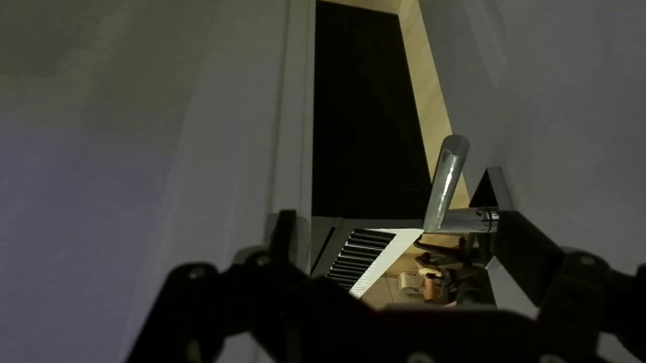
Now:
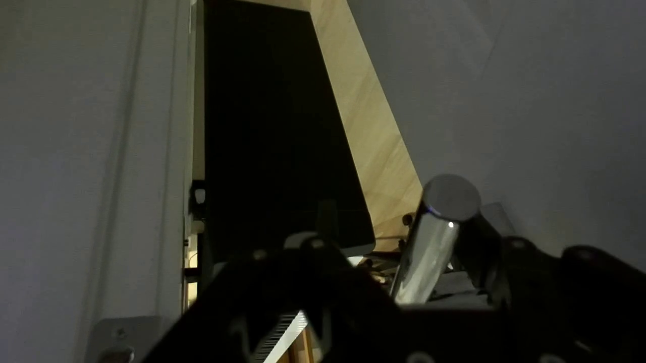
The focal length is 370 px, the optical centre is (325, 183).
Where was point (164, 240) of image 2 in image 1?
[301, 177]
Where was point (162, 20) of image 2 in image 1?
[296, 36]
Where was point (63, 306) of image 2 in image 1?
[251, 204]
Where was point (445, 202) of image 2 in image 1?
moved
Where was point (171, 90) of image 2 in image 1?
[303, 86]
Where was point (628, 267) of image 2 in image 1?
on the gripper
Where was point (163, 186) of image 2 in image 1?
[300, 146]
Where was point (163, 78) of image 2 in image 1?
[298, 77]
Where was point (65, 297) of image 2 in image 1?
[252, 199]
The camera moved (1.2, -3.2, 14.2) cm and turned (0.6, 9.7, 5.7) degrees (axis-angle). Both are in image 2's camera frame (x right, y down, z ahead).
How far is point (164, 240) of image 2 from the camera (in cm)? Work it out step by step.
Same point in image 1: (301, 177)
Lens distortion: small
Without the rotation = (301, 177) rotated by (-0.6, -9.7, -5.7) degrees = (237, 186)
Disparity in x = 237 - 164 = 73 px
Pixels from centre = 237 - 325 = -88 px
Depth = (focal length * move right - pixels from centre * move ahead) / disparity = (370 * 1.2 - (-88) * 14.2) / 73 = (444 - (-1249.6)) / 73 = 1693.6 / 73 = 23.2 cm
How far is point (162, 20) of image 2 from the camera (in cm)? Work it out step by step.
Same point in image 1: (296, 36)
Lens distortion: small
Without the rotation = (296, 36) rotated by (-0.6, -9.7, -5.7) degrees = (217, 43)
Disparity in x = 217 - 162 = 55 px
Pixels from centre = 217 - 325 = -108 px
Depth = (focal length * move right - pixels from centre * move ahead) / disparity = (370 * 1.2 - (-108) * 14.2) / 55 = (444 - (-1533.6)) / 55 = 1977.6 / 55 = 36.0 cm
